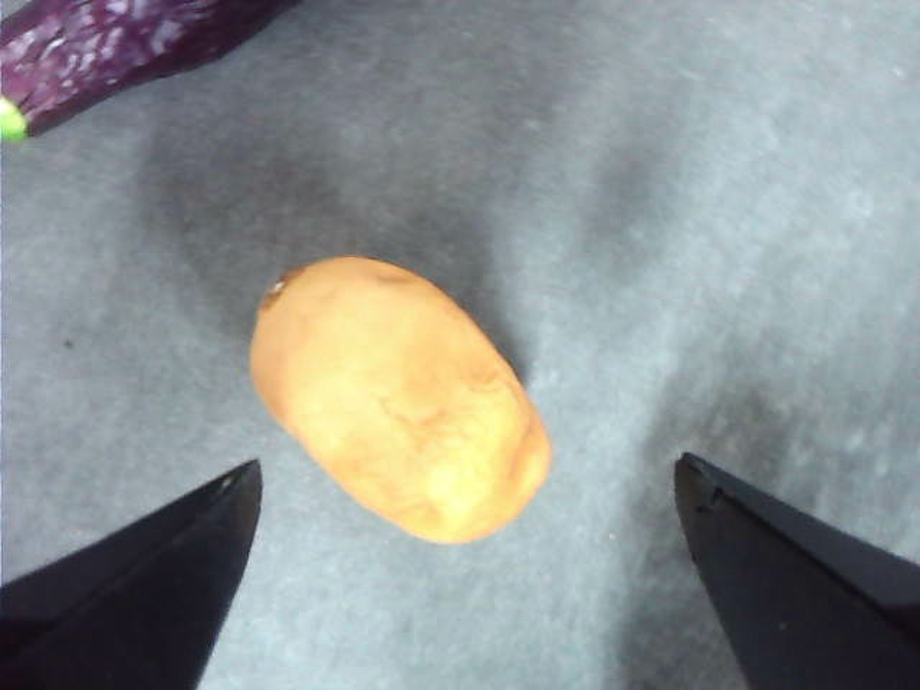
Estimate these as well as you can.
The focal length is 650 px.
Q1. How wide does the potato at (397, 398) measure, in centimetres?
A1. My estimate is 5.5 centimetres.

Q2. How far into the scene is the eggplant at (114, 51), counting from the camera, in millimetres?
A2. 152 millimetres or so.

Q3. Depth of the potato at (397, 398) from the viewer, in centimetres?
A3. Maybe 15.8 centimetres.

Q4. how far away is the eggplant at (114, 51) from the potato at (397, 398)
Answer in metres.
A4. About 0.104 metres.

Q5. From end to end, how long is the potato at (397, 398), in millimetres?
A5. I'd put the potato at (397, 398) at 91 millimetres.

